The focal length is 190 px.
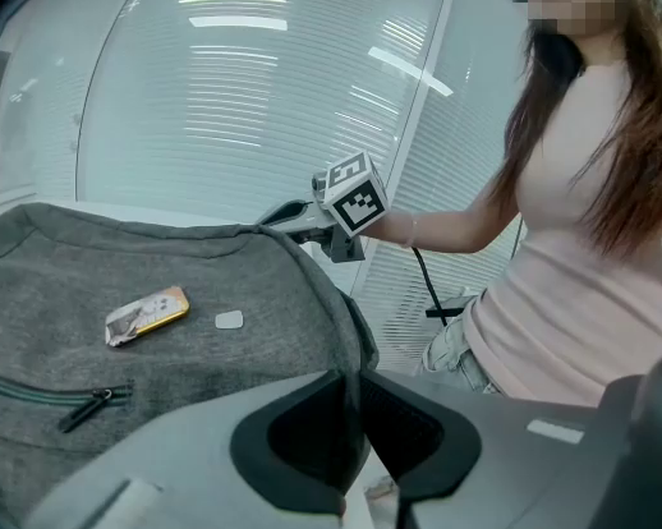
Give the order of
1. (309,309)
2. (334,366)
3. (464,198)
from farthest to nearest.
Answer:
(464,198) → (309,309) → (334,366)

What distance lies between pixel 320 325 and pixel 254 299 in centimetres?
6.8

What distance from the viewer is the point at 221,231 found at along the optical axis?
24.6 centimetres

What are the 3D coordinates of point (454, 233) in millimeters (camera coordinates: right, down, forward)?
(211, -57, 292)

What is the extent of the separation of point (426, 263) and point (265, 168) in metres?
0.666

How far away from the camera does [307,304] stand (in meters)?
0.157

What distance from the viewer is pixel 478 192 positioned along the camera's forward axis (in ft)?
2.045

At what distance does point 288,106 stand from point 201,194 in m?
0.352

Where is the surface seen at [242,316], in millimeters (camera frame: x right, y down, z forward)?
(-74, 42, 151)

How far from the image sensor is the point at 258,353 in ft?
0.401

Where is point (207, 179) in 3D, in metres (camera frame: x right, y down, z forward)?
(-0.361, -0.250, 0.498)

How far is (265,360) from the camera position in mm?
118

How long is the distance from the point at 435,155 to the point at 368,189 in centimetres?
53.6

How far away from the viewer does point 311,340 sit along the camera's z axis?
5.15 inches

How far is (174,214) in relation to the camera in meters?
0.468

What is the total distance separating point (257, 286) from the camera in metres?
0.182

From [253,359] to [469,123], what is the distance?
887mm

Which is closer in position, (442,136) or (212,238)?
(212,238)

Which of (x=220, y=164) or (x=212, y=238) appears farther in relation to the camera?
(x=220, y=164)

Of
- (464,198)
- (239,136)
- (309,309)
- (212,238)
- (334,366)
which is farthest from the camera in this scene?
(464,198)

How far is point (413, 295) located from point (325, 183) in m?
0.677

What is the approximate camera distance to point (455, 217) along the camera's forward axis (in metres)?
0.295

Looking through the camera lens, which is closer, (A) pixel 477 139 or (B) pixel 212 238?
(B) pixel 212 238
